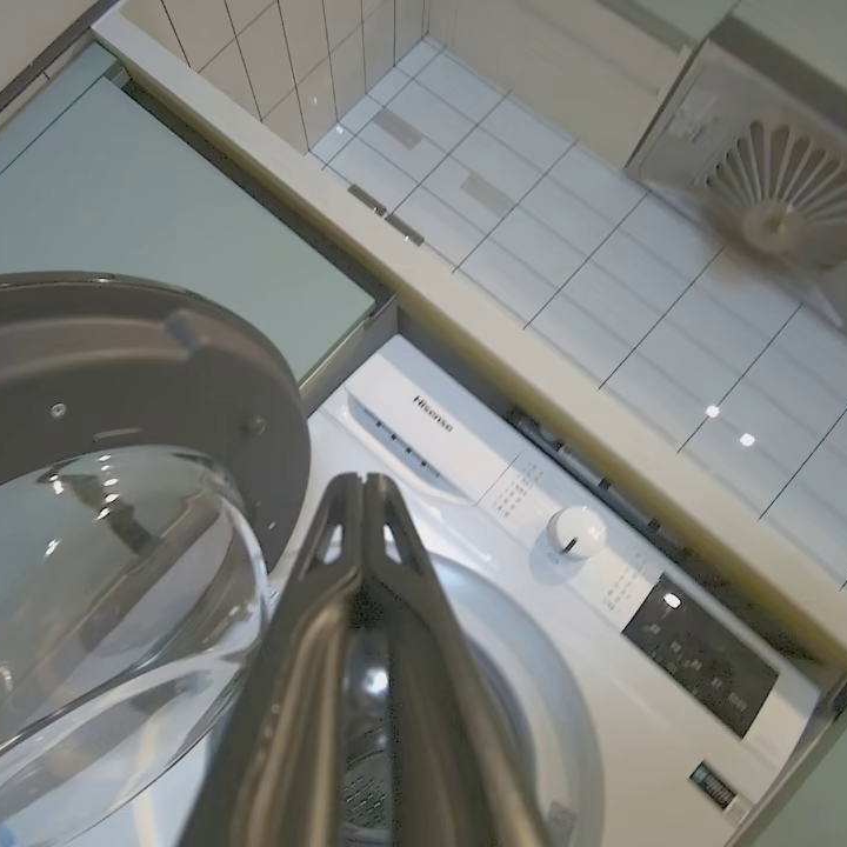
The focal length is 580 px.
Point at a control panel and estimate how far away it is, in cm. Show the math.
Position in the image: (694, 648)
Edges: (644, 603), (762, 708)
Size in pixels = sqrt((762 - 644)^2 + (708 - 603)^2) = 158 px
True size: about 13.7 cm
Distance = focal length * true size / size in pixels = 580 * 13.7 / 158 = 50.3 cm
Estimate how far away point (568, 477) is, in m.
0.583
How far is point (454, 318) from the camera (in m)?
0.583
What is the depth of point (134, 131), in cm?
69.4
